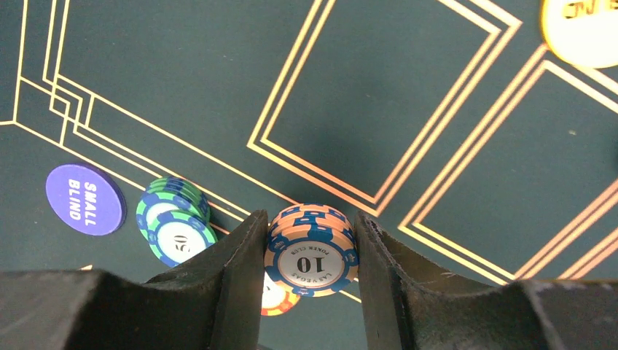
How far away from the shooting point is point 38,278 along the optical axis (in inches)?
1.37

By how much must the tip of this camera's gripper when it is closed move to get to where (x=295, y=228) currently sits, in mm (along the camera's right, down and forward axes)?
(-5, -8, -33)

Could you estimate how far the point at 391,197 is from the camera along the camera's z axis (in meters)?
0.166

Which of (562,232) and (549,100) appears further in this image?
(562,232)

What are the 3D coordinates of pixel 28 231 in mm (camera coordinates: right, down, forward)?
(-190, 35, 207)

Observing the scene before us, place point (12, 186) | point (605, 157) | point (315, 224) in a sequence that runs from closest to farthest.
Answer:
point (315, 224) → point (605, 157) → point (12, 186)

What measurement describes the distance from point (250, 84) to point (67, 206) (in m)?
0.141

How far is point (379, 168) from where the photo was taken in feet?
0.525

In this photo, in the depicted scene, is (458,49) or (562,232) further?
(562,232)

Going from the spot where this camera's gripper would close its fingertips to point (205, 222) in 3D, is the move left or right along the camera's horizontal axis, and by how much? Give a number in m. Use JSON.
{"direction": "left", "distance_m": 0.057}

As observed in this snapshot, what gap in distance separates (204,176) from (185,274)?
108 millimetres

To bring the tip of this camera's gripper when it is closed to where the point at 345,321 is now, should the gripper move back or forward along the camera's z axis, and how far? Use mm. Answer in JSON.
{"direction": "back", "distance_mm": 103}

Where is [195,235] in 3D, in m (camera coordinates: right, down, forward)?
(-0.064, 0.030, 0.170)

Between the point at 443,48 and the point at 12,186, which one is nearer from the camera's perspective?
the point at 443,48

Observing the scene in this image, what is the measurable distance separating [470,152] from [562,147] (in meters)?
0.041

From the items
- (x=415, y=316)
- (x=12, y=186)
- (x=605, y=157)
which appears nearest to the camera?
(x=415, y=316)

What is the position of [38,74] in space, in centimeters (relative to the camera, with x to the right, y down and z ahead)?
(-14.3, -5.4, 16.2)

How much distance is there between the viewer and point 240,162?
16.8 centimetres

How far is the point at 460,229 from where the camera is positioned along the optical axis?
0.168 m

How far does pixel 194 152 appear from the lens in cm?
16.9

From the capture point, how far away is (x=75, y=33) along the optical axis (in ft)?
0.496

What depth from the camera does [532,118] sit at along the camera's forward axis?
142 mm

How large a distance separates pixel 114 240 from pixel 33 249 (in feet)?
0.211

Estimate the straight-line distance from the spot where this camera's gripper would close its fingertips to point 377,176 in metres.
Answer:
0.046

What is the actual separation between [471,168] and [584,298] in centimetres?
13.3

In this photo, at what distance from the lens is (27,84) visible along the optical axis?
16.5 centimetres

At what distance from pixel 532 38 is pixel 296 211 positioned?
0.121 metres
